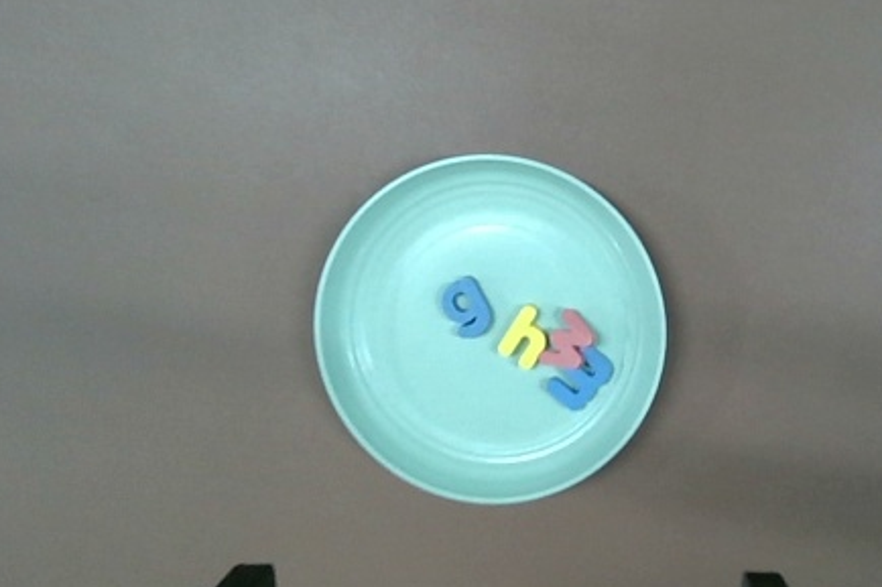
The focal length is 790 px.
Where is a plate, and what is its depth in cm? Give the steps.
Location: (468, 425)
Edges: (316, 329), (665, 329)
Size in pixels = 665 - 316 = 349 px
Actual size ≈ 19.9 cm
Depth = focal length · actual size / size in pixels = 790 · 19.9 / 349 = 45.0 cm
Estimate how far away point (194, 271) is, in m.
0.48
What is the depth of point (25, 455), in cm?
50.1
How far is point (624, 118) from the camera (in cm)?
44.9
